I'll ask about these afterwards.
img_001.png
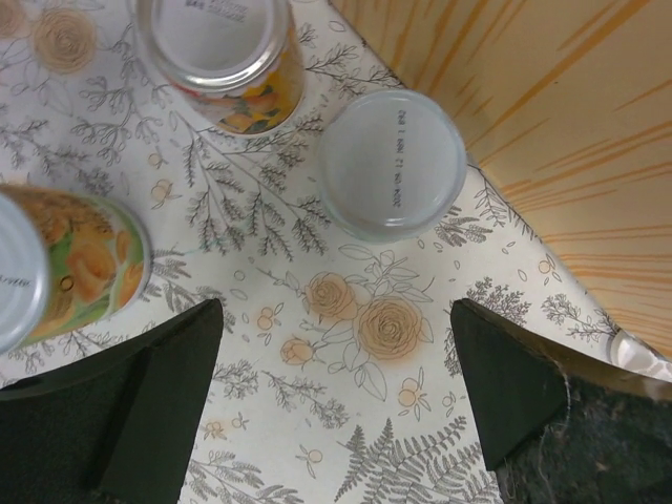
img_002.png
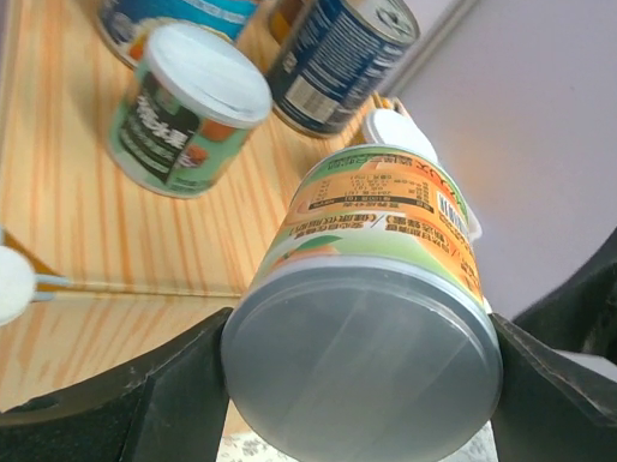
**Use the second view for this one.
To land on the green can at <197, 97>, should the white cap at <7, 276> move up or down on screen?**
Up

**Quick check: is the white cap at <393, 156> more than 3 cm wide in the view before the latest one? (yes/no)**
Yes

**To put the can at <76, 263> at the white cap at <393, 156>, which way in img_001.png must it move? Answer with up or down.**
Up

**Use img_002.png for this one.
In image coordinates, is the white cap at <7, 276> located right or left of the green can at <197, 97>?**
Left

